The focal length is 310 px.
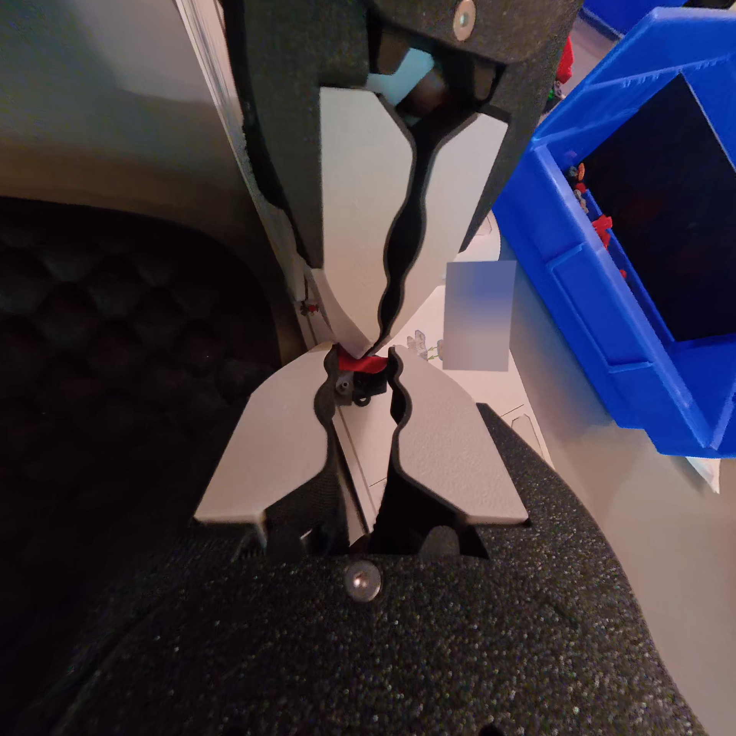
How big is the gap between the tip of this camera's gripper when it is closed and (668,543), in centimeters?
28.0

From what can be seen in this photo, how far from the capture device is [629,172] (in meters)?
0.247

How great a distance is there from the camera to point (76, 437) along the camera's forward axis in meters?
0.092

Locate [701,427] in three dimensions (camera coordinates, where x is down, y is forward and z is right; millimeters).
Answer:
(34, 175, 189)

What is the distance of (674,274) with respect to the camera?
0.844ft

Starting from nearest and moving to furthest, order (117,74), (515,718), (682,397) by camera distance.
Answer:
(515,718)
(117,74)
(682,397)

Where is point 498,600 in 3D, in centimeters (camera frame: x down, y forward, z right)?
(3.6, 4.8, 2.0)

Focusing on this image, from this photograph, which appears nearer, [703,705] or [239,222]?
[239,222]

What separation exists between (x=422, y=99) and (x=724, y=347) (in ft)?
1.001

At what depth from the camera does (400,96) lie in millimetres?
93

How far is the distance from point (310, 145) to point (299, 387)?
64mm

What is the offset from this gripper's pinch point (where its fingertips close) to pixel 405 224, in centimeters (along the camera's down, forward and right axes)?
(-4.0, -3.8, 1.4)

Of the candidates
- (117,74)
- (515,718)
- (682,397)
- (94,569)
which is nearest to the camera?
(515,718)

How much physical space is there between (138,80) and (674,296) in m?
0.391

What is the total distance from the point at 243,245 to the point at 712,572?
1.352ft

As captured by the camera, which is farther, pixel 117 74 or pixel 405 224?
pixel 117 74

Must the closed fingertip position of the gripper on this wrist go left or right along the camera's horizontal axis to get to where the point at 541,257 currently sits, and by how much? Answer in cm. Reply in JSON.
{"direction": "right", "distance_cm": 10.9}

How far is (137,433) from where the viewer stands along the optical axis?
9.8cm

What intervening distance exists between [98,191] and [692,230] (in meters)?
0.376

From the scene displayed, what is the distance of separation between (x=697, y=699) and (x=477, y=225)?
1.136 feet

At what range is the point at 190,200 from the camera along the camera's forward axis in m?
0.136

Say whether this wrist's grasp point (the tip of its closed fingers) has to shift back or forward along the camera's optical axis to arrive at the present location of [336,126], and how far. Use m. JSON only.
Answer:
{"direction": "back", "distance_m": 0.074}

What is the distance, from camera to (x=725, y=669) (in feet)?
0.752

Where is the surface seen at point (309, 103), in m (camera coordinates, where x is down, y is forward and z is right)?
(-0.055, 0.065, -0.012)

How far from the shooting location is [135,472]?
0.315 ft

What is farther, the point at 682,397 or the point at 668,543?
the point at 668,543

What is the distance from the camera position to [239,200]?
145 millimetres
